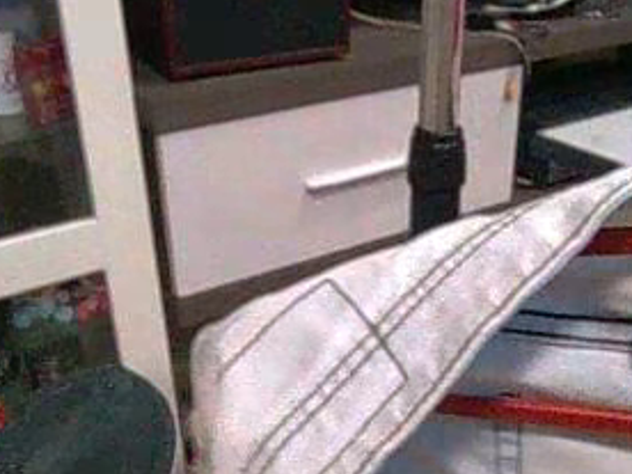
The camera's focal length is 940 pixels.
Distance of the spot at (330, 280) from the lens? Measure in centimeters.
24.0cm
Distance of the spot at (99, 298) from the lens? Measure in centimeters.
106.1cm
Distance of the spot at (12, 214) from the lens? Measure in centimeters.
99.7cm
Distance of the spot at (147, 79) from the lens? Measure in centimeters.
107.1cm
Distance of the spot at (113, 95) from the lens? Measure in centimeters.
97.3cm
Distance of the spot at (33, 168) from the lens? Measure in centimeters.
99.6cm
